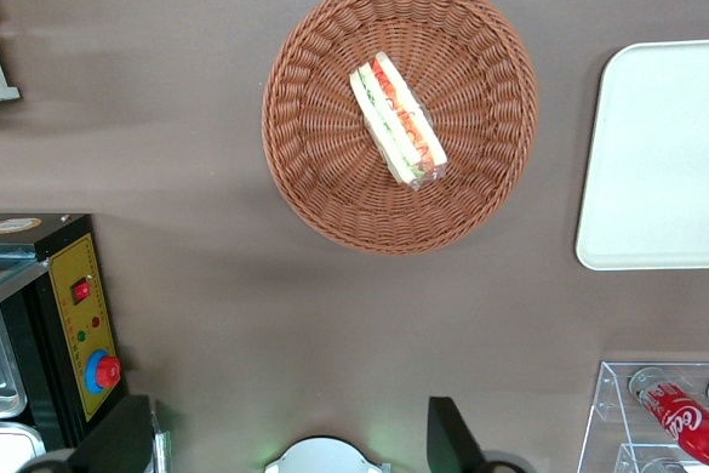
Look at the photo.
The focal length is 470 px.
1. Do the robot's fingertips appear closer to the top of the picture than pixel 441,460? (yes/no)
Yes.
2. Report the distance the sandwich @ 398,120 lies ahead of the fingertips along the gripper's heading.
Still 12.9 inches.
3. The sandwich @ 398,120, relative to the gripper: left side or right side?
Right for the sandwich @ 398,120.
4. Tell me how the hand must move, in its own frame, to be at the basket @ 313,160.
You'd move 0.1 inches left, 3.7 inches up and 16.6 inches forward.
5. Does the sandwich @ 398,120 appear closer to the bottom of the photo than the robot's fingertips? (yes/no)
No.
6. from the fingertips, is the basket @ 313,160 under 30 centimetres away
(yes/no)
No.
